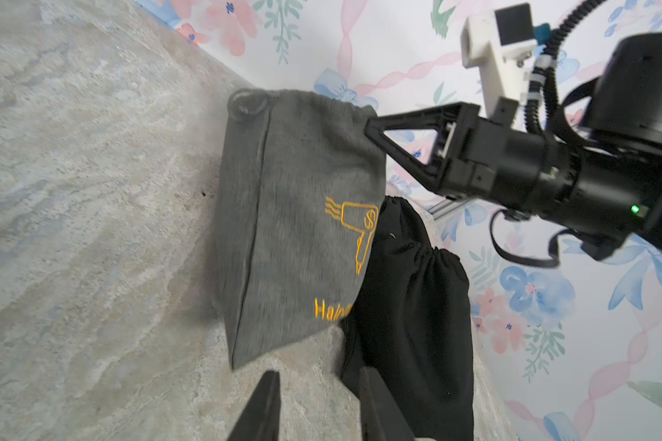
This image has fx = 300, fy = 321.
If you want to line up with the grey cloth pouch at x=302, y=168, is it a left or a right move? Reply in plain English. Aligning the TCP with the grey cloth pouch at x=302, y=168 requires a shift to the left.
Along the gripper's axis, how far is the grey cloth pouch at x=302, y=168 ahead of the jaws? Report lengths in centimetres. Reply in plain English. Measured along the approach axis, the fingertips are short of the grey cloth pouch at x=302, y=168 by 19.6 centimetres.
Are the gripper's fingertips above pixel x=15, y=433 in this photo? Yes.
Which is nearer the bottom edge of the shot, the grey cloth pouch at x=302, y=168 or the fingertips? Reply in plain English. The fingertips are nearer the bottom of the shot than the grey cloth pouch at x=302, y=168.
